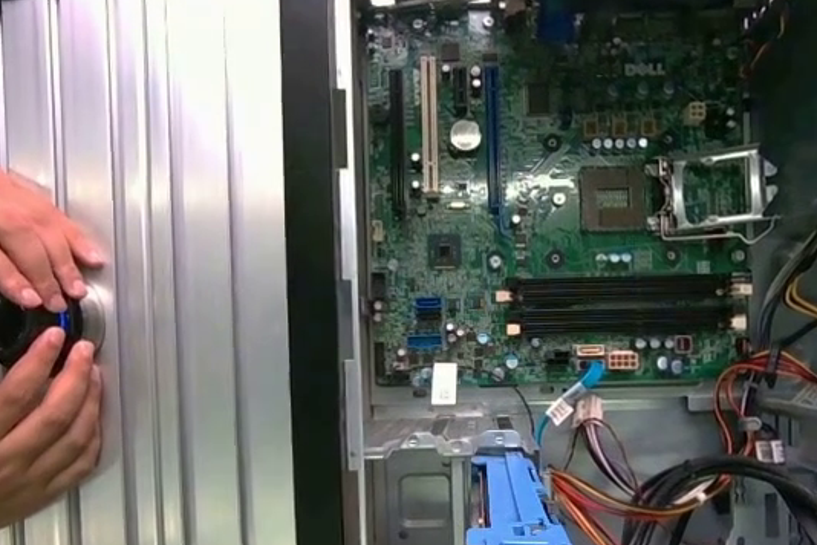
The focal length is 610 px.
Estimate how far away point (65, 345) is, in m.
0.381
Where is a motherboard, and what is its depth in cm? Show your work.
Location: (527, 264)
Opposite edges: (555, 42), (559, 381)
Apparent size = sqrt((559 - 555)^2 + (381 - 42)^2) = 339 px
Actual size: about 21.8 cm
Distance = focal length * actual size / apparent size = 610 * 21.8 / 339 = 39.2 cm
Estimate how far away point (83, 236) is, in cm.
40.4
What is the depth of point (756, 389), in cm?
37.5
